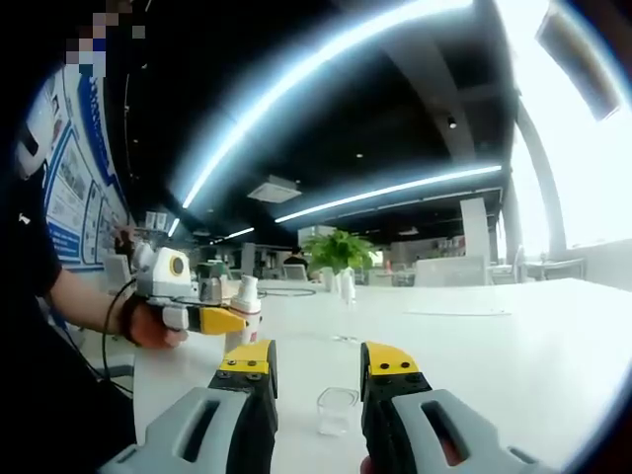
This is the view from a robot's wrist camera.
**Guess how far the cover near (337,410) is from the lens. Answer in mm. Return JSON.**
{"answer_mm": 139}

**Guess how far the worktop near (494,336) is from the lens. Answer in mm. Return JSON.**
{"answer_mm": 237}

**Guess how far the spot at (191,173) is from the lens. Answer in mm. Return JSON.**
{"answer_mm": 3224}

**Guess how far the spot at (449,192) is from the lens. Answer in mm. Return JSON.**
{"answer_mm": 4133}

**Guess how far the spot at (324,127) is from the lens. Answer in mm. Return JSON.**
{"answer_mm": 2530}

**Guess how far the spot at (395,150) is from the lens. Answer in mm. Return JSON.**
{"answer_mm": 2933}

